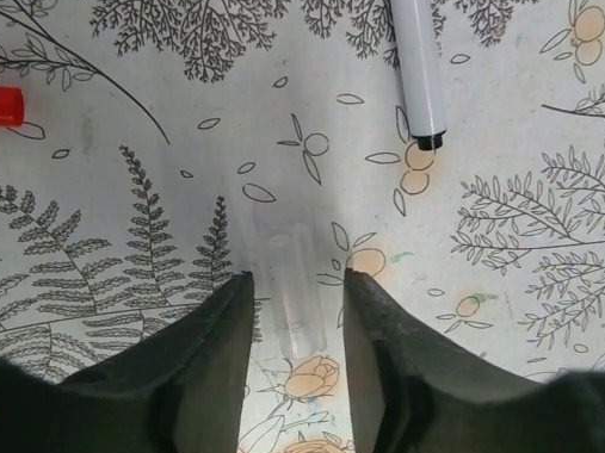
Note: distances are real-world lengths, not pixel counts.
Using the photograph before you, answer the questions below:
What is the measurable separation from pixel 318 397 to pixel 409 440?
0.112 meters

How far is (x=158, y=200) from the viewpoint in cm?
13.7

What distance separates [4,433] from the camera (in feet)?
0.125

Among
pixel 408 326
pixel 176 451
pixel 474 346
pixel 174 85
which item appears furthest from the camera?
pixel 474 346

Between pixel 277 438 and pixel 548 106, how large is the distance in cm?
13.9

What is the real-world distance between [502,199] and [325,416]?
94 millimetres

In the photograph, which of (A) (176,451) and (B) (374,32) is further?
(B) (374,32)

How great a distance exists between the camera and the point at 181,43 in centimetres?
12.3

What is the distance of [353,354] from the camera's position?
0.441 ft

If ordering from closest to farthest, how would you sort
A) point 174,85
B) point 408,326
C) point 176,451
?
point 176,451 → point 408,326 → point 174,85

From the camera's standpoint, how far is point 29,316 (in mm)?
141

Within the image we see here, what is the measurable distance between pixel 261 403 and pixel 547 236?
110mm

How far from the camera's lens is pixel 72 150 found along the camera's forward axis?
0.127 m

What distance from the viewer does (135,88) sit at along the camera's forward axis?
0.408 ft

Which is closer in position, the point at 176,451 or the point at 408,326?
the point at 176,451

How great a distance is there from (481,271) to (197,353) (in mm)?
112

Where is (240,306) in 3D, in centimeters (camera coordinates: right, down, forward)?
(-1.7, 2.2, 14.1)

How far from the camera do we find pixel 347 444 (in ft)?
0.611

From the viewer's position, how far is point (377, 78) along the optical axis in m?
0.137

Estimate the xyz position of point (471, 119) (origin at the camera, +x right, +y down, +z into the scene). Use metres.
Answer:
(0.049, -0.031, 0.148)

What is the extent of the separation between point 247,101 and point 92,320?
75mm

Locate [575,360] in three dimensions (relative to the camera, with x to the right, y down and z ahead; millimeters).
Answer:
(105, 52, 197)

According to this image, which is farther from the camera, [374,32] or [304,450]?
[304,450]
